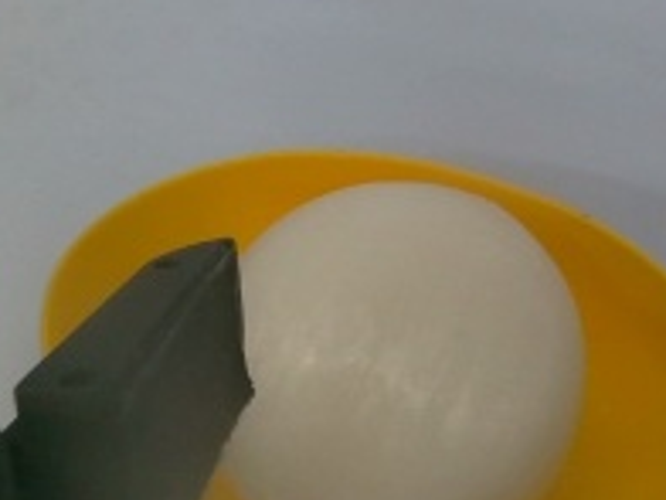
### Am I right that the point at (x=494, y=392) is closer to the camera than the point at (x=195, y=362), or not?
no

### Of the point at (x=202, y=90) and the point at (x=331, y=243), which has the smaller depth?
point at (x=331, y=243)

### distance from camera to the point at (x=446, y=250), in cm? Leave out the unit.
12.8

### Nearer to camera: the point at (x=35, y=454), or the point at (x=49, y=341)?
point at (x=35, y=454)

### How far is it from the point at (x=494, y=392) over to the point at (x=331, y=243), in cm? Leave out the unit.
3.9

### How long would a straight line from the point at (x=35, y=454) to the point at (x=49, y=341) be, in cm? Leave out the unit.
6.6

